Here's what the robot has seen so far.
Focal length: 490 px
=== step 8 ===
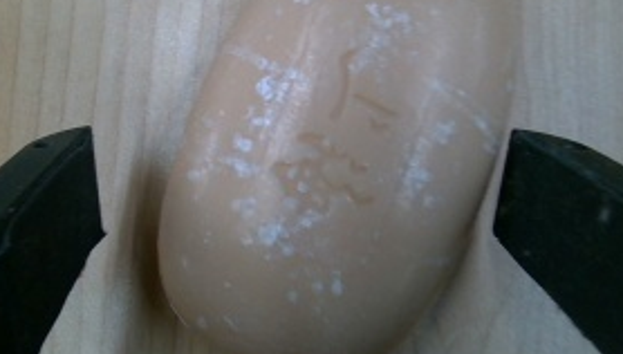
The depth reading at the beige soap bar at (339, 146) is 8.6 centimetres.
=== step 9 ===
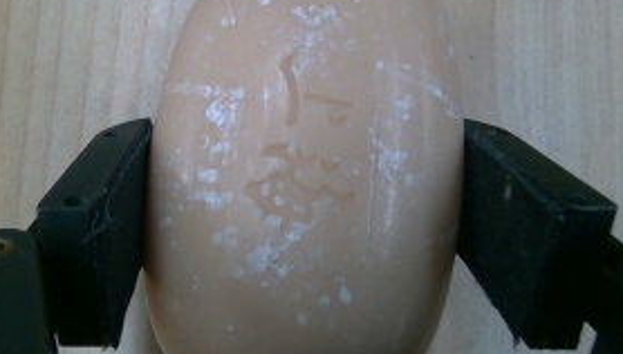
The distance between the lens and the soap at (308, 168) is 7.5 centimetres.
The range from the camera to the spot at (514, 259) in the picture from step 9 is 7.9 centimetres.
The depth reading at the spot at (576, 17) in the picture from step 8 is 12.2 centimetres.
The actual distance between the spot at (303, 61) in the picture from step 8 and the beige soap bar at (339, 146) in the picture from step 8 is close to 1.7 centimetres.
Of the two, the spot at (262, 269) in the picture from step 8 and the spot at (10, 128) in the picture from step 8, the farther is the spot at (10, 128) in the picture from step 8.
